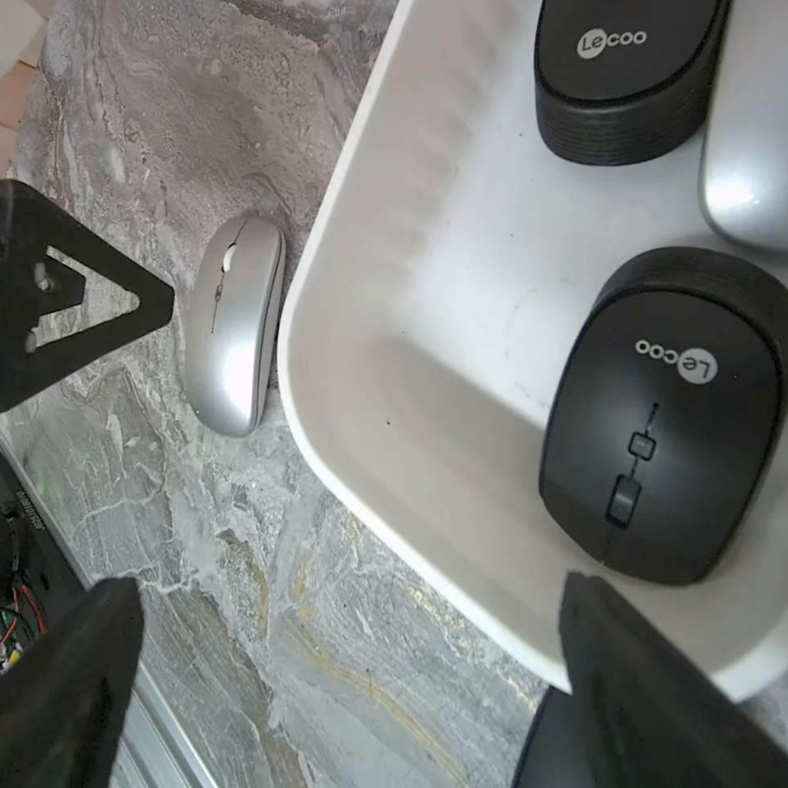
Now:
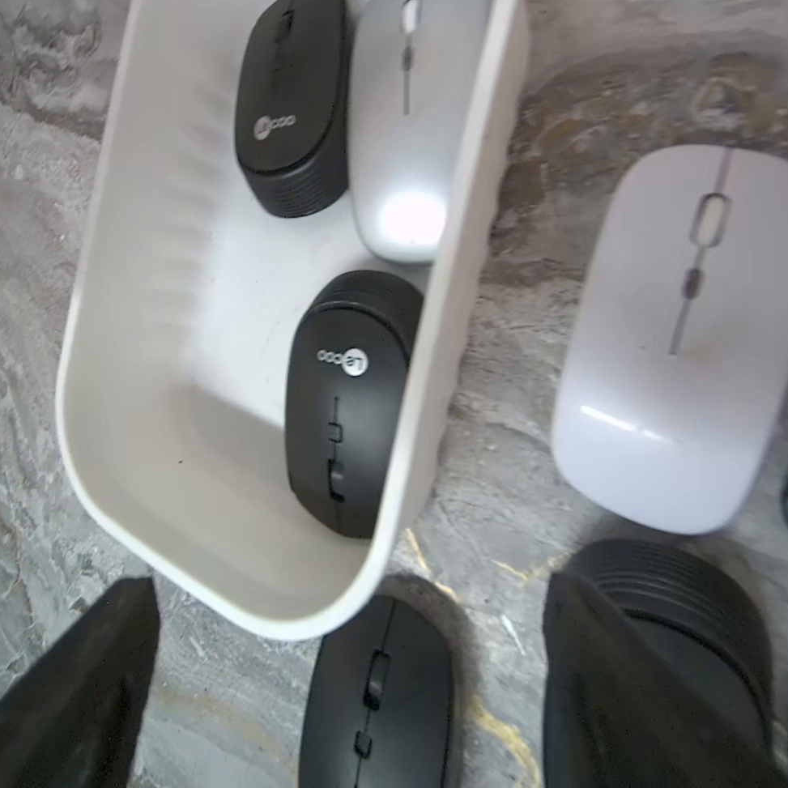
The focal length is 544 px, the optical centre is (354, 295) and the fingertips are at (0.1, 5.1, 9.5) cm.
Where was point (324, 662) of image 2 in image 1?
[551, 708]
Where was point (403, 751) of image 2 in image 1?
out of view
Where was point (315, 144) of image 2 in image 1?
[672, 74]
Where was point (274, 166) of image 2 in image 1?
[596, 95]
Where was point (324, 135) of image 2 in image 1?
[688, 63]
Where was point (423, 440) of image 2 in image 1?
out of view
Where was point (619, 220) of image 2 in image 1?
out of view
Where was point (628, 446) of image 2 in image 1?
out of view
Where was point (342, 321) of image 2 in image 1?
[684, 310]
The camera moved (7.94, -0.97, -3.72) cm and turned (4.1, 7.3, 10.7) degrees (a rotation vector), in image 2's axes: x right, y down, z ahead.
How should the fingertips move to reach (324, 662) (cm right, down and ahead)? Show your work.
In image 1: (551, 708)
Lens distortion: small
Corrected for the turn = (551, 708) rotated by (-4.1, -7.3, -10.7) degrees = (561, 712)
Disparity in x = 561 - 324 = 237 px
Pixels from centre = 561 - 354 = 207 px
Depth = (focal length · move right - pixels from centre · move ahead) / disparity = (544 · 7.94 - 207 · (-3.72)) / 237 = (4319.36 - (-770.04)) / 237 = 5089.4 / 237 = 21.5 cm
Right of the camera ≈ -1.2 cm
Down from the camera ≈ 13.5 cm
Offset = (right, down, depth) - fingertips = (-1.2, 13.5, 21.5) - (0.1, 5.1, 9.5) = (-1.3, 8.4, 12.0) cm
Between the fingers? no
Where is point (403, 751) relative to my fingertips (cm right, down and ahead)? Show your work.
In image 1: out of view, so can't triangulate
Depth by eye ≈ 18.8 cm
Right of the camera ≈ 1.7 cm
Down from the camera ≈ 14.7 cm
Offset = (right, down, depth) - fingertips = (1.7, 14.7, 18.8) - (0.1, 5.1, 9.5) = (1.6, 9.6, 9.3) cm
Between the fingers? no
